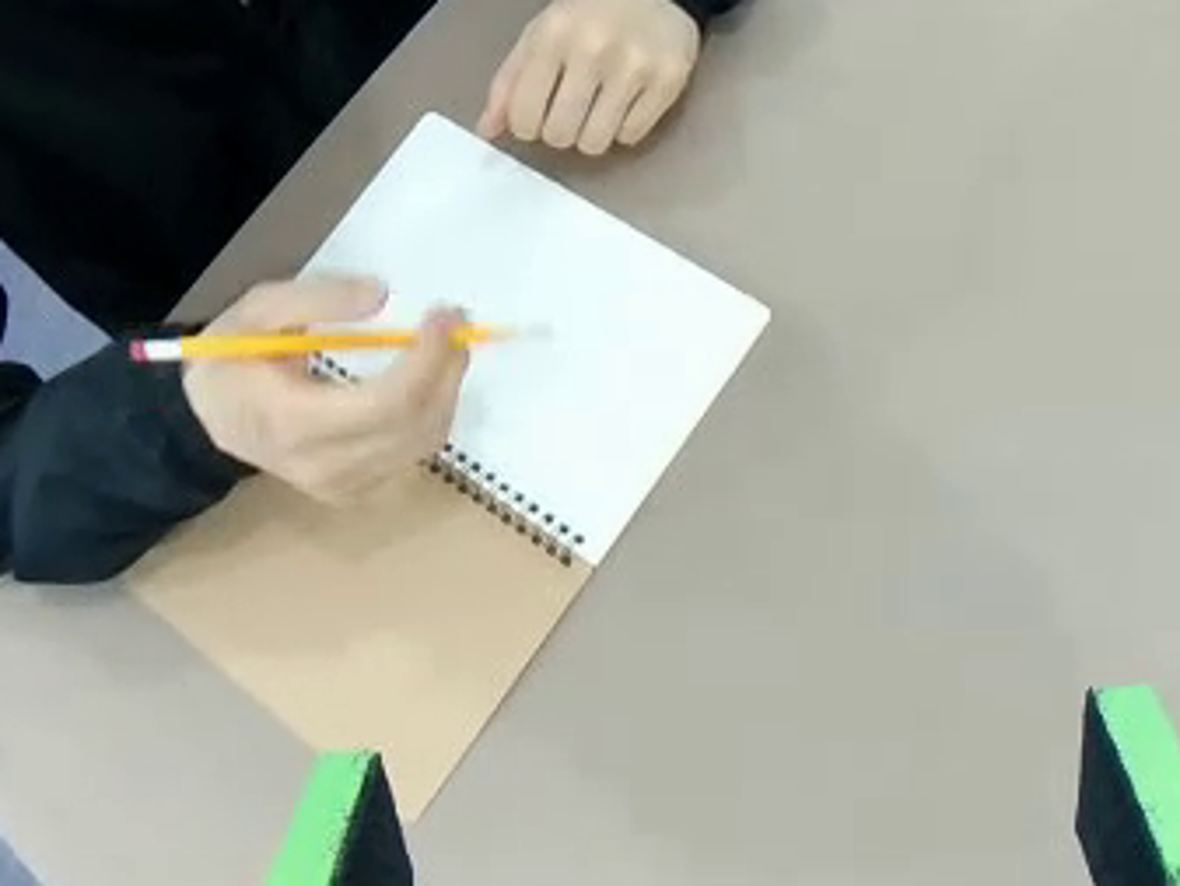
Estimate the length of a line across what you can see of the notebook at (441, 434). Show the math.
Actual span ≈ 28.0 cm
Endpoints: (260, 700), (596, 209)
Span in pixels = √((596 − 260)² + (700 − 209)²) = 595 px
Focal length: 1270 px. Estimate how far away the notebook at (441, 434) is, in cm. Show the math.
Distance from the camera = focal length × actual span / span in pixels = 1270 × 28.0 / 595 = 59.8 cm
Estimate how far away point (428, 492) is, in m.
0.570
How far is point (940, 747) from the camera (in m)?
0.502
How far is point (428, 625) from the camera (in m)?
0.552
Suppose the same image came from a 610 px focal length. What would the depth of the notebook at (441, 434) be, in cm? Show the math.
Distance from the camera = focal length × actual span / span in pixels = 610 × 28.0 / 595 = 28.7 cm
